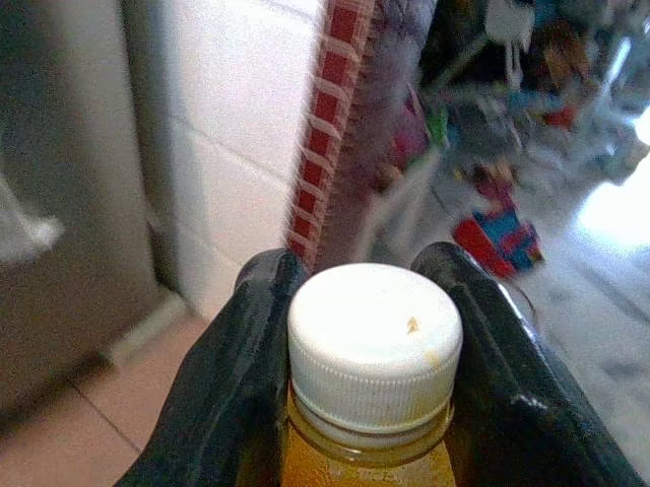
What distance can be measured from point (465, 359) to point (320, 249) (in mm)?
558

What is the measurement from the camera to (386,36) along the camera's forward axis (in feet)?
1.523

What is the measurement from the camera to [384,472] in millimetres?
65

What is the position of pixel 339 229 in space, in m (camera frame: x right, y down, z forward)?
(0.022, -0.014, 0.648)

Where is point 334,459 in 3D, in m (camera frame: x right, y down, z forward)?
(0.001, 0.035, 0.066)

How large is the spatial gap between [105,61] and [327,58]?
29.9 centimetres

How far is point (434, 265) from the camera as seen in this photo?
3.24 inches

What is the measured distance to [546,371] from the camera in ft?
0.189

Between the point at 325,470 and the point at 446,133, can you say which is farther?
the point at 446,133

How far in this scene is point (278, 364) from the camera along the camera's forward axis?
61 mm

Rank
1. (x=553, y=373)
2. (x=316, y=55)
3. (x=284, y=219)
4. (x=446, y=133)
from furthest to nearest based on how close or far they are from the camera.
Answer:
(x=446, y=133) > (x=284, y=219) > (x=316, y=55) > (x=553, y=373)

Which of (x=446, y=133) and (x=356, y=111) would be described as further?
(x=446, y=133)

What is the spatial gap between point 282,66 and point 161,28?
0.729 ft

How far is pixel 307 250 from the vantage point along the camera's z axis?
0.629 metres

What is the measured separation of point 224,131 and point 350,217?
236 millimetres

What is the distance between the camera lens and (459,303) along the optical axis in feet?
0.231

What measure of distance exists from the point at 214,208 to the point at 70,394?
0.467 meters

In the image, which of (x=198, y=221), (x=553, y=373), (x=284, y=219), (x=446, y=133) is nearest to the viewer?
(x=553, y=373)

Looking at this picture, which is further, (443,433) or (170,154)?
(170,154)

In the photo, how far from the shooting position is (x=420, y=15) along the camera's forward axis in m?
0.517

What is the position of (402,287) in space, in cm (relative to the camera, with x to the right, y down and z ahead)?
(1.3, 0.8, 7.0)

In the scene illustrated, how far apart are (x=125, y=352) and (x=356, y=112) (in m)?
0.676

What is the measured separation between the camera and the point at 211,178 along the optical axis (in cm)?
69.3
